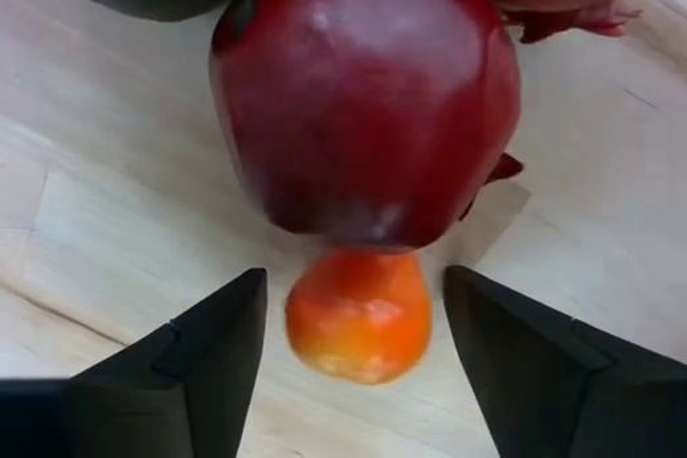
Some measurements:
Q: If the little orange fruit at (x=359, y=317) were moved to exactly where the big dark red fruit at (x=364, y=107) is, would it look bigger in the photo?
A: yes
Q: Which has less clearance from the photo's bottom edge, the little orange fruit at (x=359, y=317) or the big dark red fruit at (x=364, y=107)?
A: the little orange fruit
Q: For which would a laser rangefinder at the camera measure a longer light flight time: the big dark red fruit at (x=364, y=107) or the little orange fruit at (x=359, y=317)?
A: the little orange fruit
